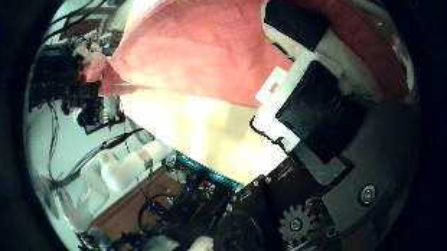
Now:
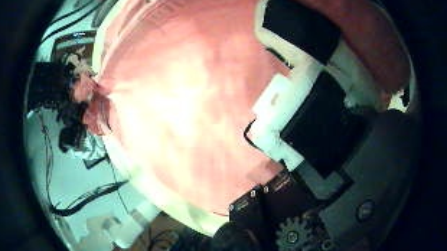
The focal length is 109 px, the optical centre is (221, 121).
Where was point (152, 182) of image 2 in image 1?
[181, 93]
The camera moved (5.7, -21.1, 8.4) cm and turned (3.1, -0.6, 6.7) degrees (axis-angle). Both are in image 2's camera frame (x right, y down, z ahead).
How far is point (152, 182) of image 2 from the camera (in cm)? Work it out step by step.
Same point in image 1: (181, 93)
Lens distortion: too large to triangulate
Depth by eye ≈ 22.8 cm
